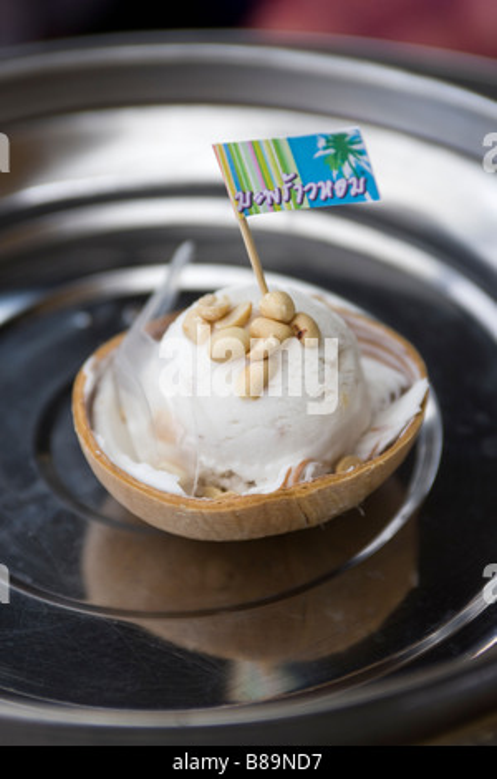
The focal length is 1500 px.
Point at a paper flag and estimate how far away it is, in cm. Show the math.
Position in the image: (297, 173)
Edges: (222, 174), (371, 169)
Apparent span = √((371 − 222)² + (174 − 169)²) = 149 px
Real span ≈ 4.7 cm
Distance from the camera = focal length × real span / apparent span = 1500 × 4.7 / 149 = 47.3 cm
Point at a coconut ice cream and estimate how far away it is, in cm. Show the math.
Position in the image: (255, 398)
Edges: (93, 421), (424, 382)
Apparent span = √((424 − 93)² + (421 − 382)²) = 333 px
Real span ≈ 10.2 cm
Distance from the camera = focal length × real span / apparent span = 1500 × 10.2 / 333 = 45.9 cm
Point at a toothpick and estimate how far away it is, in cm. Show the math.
Position in the image: (252, 254)
Edges: (241, 214), (265, 294)
Apparent span = √((265 − 241)² + (294 − 214)²) = 84 px
Real span ≈ 2.6 cm
Distance from the camera = focal length × real span / apparent span = 1500 × 2.6 / 84 = 46.4 cm
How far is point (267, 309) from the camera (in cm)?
45.7
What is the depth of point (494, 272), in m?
0.577
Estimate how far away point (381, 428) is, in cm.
47.7
